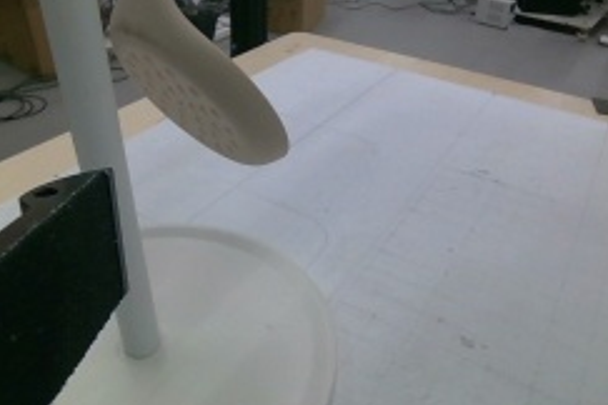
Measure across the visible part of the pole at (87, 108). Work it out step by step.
Physical size ≈ 1.8 cm
Opposite edges: (67, 112), (116, 103)
Apparent size = sqrt((116 - 67)^2 + (112 - 103)^2) = 50 px
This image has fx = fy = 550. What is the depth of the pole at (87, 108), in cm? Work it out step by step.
Depth = focal length * physical size / apparent size = 550 * 1.8 / 50 = 19.8 cm
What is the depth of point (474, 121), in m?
0.576
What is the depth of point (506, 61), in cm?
260.5
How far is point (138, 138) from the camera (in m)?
0.504
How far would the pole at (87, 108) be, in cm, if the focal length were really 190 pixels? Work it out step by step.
Depth = focal length * physical size / apparent size = 190 * 1.8 / 50 = 6.8 cm
